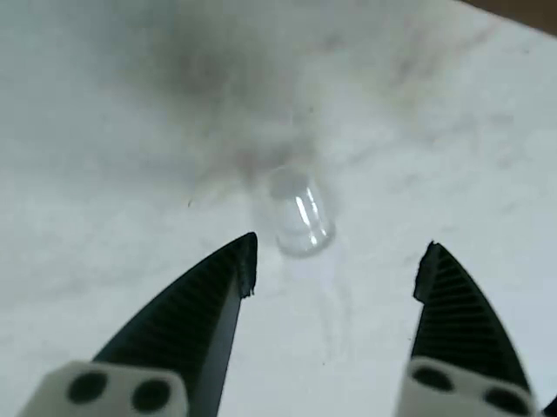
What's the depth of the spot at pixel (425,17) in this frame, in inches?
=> Around 5.3 in.
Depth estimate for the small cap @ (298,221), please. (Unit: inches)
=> Around 6.8 in.
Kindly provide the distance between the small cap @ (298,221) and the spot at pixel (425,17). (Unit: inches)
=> Around 3.6 in.
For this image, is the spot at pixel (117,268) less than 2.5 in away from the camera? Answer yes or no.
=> No.
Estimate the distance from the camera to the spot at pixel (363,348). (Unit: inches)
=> Around 9.6 in.
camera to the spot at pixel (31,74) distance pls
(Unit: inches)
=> Around 4.2 in.
